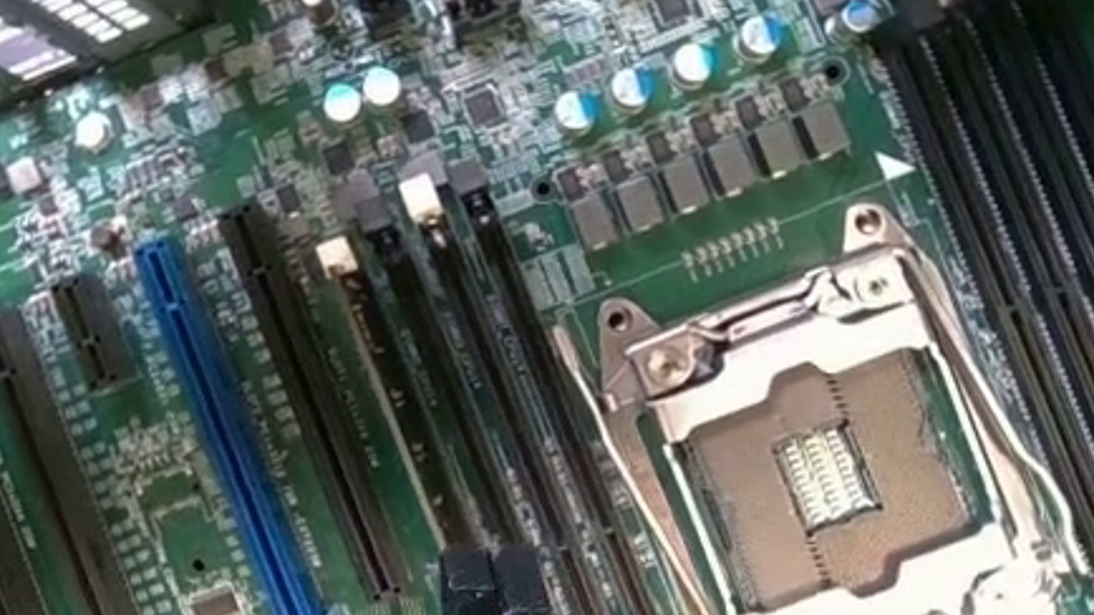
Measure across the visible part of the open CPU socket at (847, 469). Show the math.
Real size ≈ 7.1 cm
Opposite edges: (689, 532), (1001, 409)
Size in pixels = sqrt((1001 - 689)^2 + (532 - 409)^2) = 335 px
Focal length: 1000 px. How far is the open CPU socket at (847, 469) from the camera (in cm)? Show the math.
Depth = focal length * real size / size in pixels = 1000 * 7.1 / 335 = 21.2 cm
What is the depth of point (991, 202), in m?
0.207
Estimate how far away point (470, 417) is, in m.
0.213
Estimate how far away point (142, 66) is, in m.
0.223
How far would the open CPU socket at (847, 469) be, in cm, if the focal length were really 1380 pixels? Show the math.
Depth = focal length * real size / size in pixels = 1380 * 7.1 / 335 = 29.2 cm
